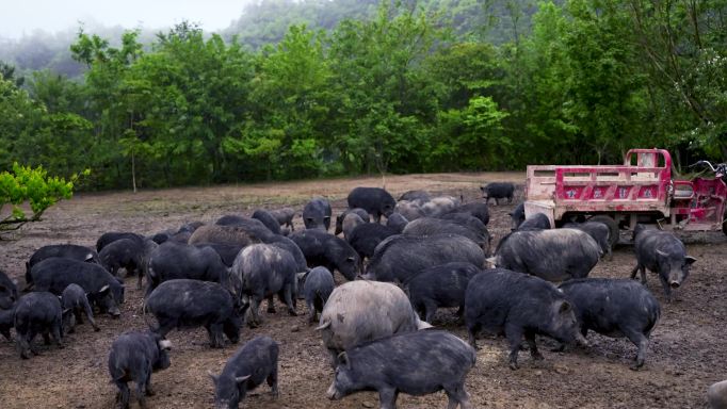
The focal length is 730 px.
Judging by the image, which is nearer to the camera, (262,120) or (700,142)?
(700,142)

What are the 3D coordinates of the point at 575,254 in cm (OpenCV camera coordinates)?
(272, 64, 933)

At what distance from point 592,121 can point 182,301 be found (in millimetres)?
17091

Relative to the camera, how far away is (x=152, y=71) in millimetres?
29785

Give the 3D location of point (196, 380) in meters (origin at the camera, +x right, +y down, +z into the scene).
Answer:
(-1.60, 1.69, 6.95)

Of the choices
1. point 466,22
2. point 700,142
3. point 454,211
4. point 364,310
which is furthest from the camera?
point 466,22

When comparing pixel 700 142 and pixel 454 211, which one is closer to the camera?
pixel 700 142

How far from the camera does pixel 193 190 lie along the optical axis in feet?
95.6

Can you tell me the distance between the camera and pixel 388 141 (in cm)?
3253

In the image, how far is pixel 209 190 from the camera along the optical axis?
28875 mm

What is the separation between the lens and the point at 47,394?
22.3ft

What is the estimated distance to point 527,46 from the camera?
116 feet

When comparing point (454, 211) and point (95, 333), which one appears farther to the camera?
point (454, 211)

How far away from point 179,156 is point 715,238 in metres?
22.4

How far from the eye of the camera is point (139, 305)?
400 inches

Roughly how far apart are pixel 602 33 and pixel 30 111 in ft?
69.9

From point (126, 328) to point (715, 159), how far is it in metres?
22.3

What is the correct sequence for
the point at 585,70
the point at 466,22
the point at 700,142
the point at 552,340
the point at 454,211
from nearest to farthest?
1. the point at 552,340
2. the point at 700,142
3. the point at 454,211
4. the point at 585,70
5. the point at 466,22

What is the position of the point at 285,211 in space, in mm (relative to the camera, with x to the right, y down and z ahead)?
(-1839, 163, 17047)

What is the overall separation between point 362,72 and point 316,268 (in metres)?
25.2

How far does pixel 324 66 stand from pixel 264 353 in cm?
2849

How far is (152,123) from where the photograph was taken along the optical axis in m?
29.5

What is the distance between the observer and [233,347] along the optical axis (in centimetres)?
795
